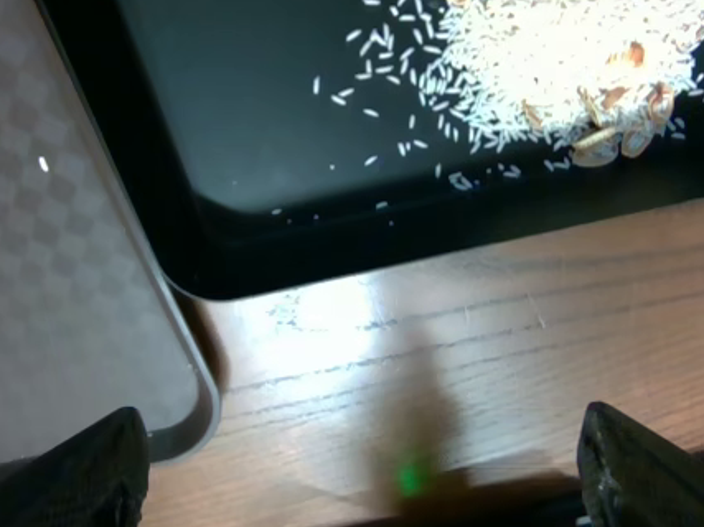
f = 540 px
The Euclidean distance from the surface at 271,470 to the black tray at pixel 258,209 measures seven inches.
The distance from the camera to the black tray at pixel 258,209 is ten inches.
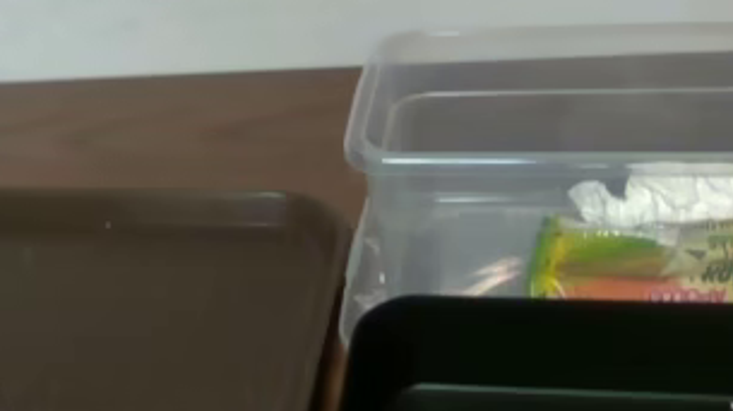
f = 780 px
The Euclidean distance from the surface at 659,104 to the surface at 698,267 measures four inches.
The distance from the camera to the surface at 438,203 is twelve inches.
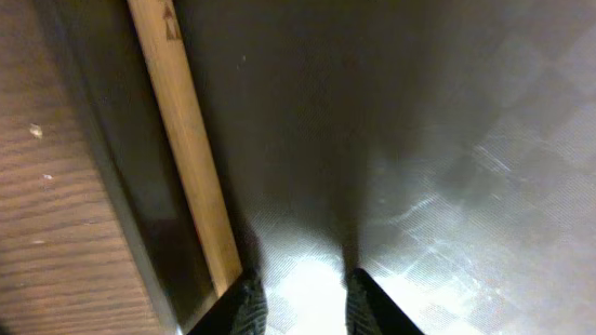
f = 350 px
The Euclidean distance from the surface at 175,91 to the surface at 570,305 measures five inches.
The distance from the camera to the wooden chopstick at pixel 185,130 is three inches.
